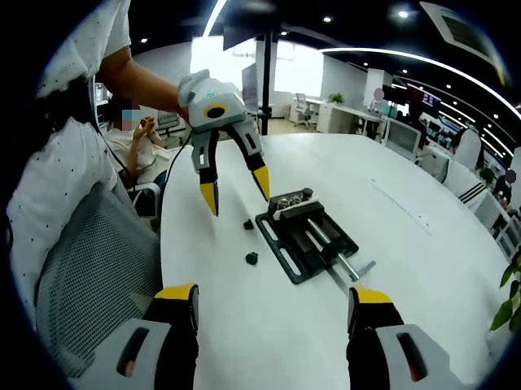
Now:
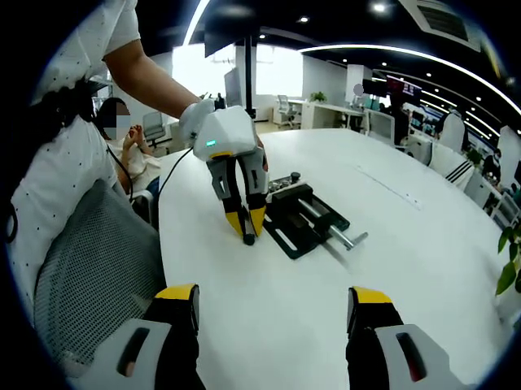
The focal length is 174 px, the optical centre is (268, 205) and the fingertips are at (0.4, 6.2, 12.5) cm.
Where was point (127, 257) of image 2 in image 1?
[125, 263]
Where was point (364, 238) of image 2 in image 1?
[371, 267]
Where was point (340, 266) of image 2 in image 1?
[343, 294]
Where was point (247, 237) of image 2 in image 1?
[251, 256]
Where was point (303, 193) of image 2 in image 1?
[313, 213]
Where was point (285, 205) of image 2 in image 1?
[292, 223]
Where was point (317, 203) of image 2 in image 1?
[327, 224]
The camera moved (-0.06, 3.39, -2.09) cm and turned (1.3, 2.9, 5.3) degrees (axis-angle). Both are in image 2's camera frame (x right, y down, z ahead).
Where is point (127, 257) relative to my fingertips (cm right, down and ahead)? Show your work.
In image 1: (125, 263)
Lens distortion: too large to triangulate
Estimated depth: about 19.1 cm
Right of the camera: about -21.5 cm
Down from the camera: about 7.9 cm
Offset = (right, down, depth) - fingertips = (-21.5, 7.9, 19.1) - (0.4, 6.2, 12.5) = (-21.9, 1.7, 6.6) cm
Would the fingertips close on that exact spot? no
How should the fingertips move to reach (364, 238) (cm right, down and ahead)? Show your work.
In image 1: (371, 267)
Lens distortion: too large to triangulate
Estimated depth: about 25.2 cm
Right of the camera: about 15.9 cm
Down from the camera: about 5.4 cm
Offset = (right, down, depth) - fingertips = (15.9, 5.4, 25.2) - (0.4, 6.2, 12.5) = (15.5, -0.8, 12.7) cm
Would the fingertips close on that exact spot? no
